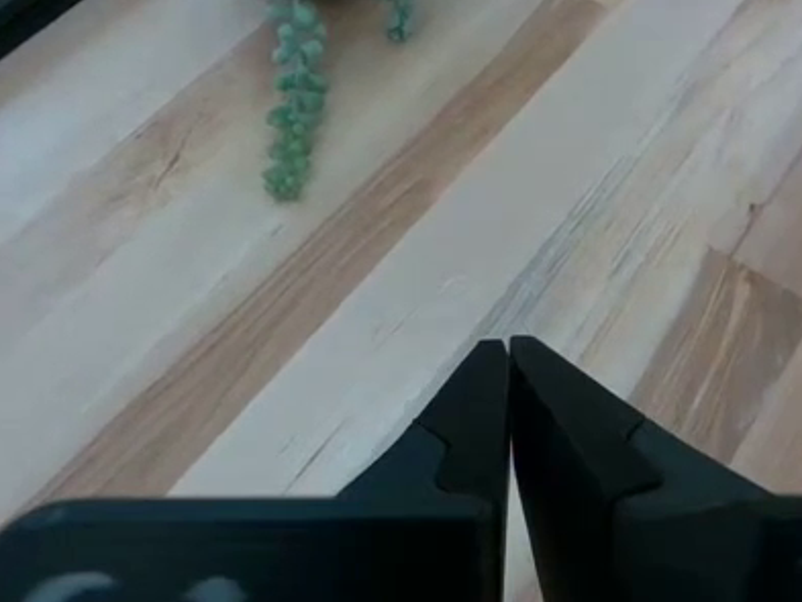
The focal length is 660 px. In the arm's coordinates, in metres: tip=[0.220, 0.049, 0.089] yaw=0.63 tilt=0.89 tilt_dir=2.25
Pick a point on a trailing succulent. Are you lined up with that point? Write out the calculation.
Trailing succulent: pixel (307, 90)
Spot straight below the gripper: (499, 494)
Error right in the image ≈ -0.075 m
Error up in the image ≈ 0.162 m
Image right, in the arm's axes = (cos(yaw), sin(yaw)) = (cos(0.63), sin(0.63)) = (0.808, 0.589)
Image up, in the arm's axes = (-sin(yaw), cos(yaw)) = (-0.589, 0.808)
Move = error right × image right + error up × image up = -0.075 × (0.808, 0.589) + 0.162 × (-0.589, 0.808) = (-0.156, 0.087) m
New position = tip + move = (0.220, 0.049) + (-0.156, 0.087) = (0.064, 0.136) m
Distance to move = √((-0.156)² + 0.087²) = 0.179 m
Lined up (within 0.02 m)? 0.179 ≥ 0.02, so no
